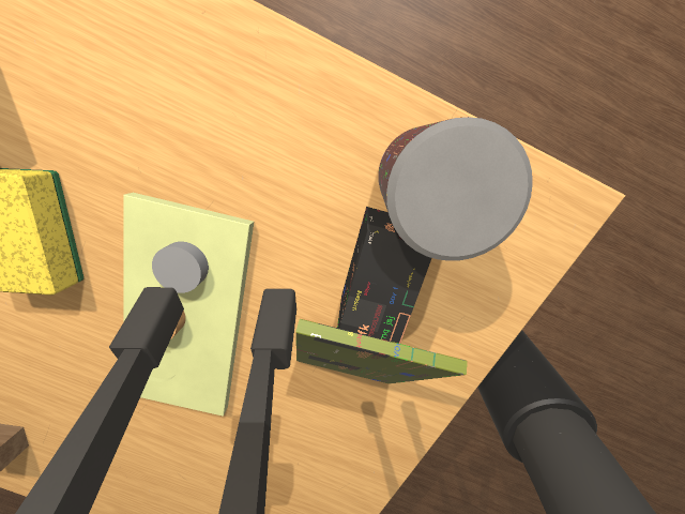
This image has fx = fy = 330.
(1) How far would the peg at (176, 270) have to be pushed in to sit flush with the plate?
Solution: 1.5 centimetres.
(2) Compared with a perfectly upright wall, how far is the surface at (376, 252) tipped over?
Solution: 90 degrees.
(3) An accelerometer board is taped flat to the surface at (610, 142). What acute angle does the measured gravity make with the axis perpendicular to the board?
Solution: 0 degrees.
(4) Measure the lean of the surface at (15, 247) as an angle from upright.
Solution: 90 degrees.
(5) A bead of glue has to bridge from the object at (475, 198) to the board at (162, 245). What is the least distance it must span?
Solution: 11.4 centimetres.
